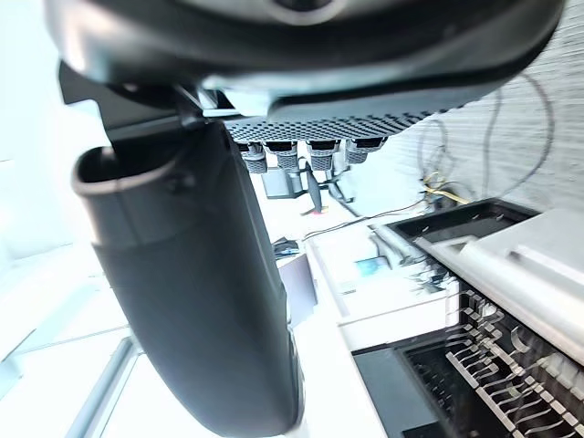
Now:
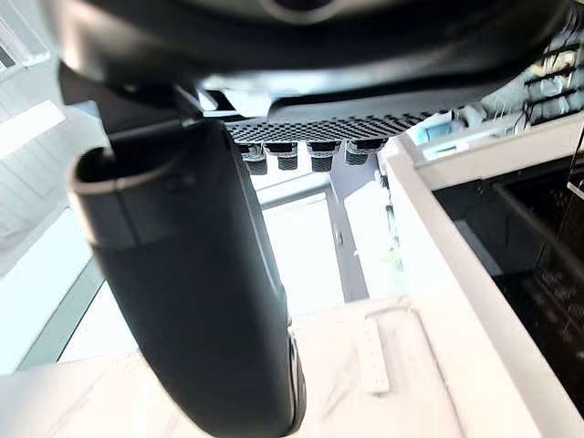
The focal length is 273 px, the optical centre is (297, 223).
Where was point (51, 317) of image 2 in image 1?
out of view
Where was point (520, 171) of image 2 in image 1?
[416, 337]
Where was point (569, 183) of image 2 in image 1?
[449, 353]
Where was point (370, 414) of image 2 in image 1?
out of view
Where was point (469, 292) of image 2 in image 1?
out of view
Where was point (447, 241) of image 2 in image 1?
[358, 409]
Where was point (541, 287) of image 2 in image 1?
out of view
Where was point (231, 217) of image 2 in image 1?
on the gripper
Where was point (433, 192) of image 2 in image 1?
[353, 351]
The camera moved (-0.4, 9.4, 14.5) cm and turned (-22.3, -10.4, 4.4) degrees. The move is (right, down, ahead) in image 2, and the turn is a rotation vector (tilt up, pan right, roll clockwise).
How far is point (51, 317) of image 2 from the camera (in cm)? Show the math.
In image 1: out of view, so can't triangulate
Depth by eye ≈ 154.5 cm
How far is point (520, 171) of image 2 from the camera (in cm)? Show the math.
In image 1: (416, 337)
Lens distortion: small
Without the rotation = (416, 337) rotated by (22.3, 10.4, -4.4) degrees = (474, 219)
Shift in y = 219 − 171 = 48 px
Pixels from centre = 219 − 223 = -4 px
Depth = (focal length × move down − pixels from centre × move ahead) ÷ shift = (273 × 9.4 − (-4) × 14.5) ÷ 48 = (2566.2 − (-58)) ÷ 48 = 2624.2 ÷ 48 = 54.7 cm
